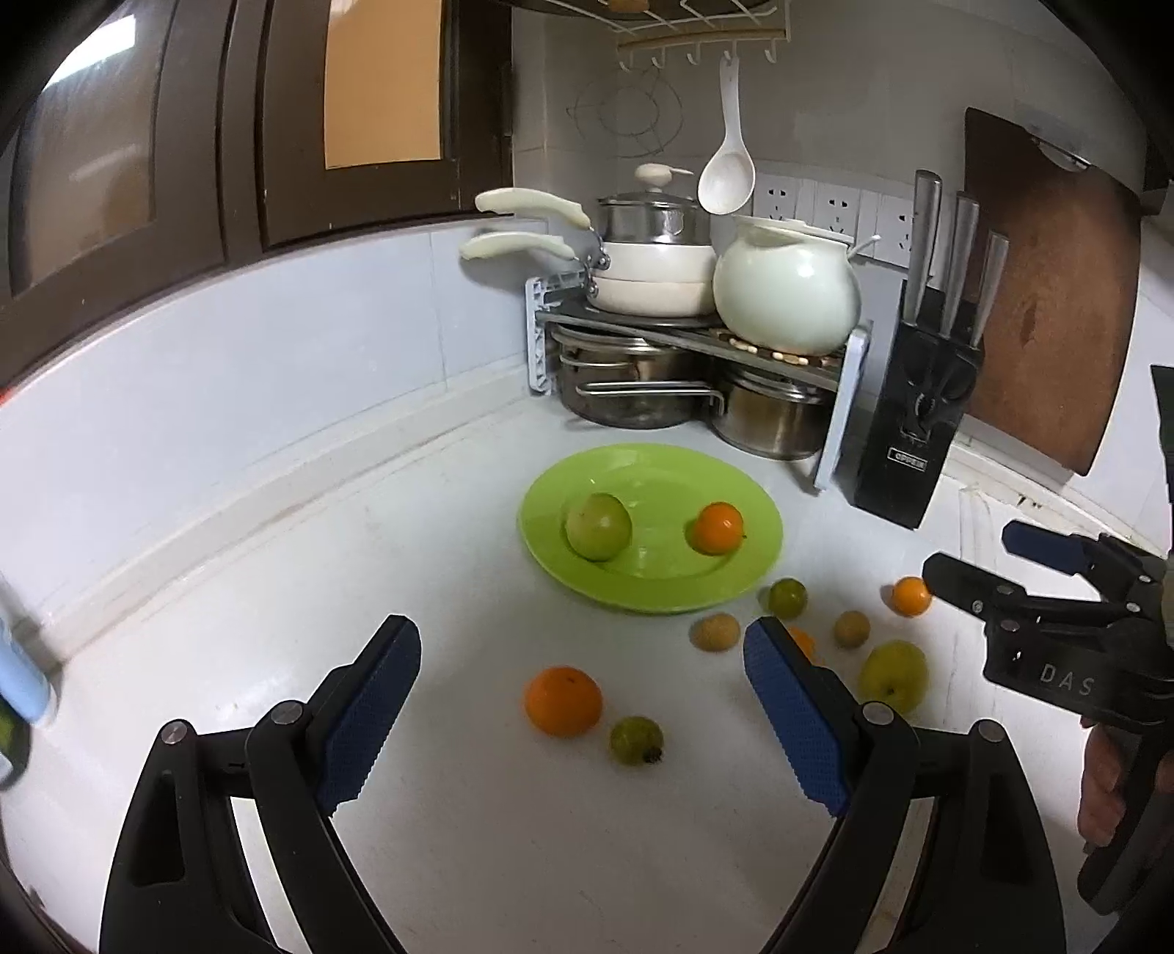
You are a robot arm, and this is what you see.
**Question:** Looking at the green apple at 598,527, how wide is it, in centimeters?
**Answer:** 5.0

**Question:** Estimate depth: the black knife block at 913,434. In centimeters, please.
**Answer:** 34.5

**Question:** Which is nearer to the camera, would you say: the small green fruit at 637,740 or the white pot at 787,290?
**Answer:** small green fruit

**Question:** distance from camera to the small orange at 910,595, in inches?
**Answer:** 11.0

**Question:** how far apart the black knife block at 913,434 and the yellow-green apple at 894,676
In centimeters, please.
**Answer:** 25.4

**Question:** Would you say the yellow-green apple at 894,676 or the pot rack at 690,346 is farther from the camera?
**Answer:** pot rack

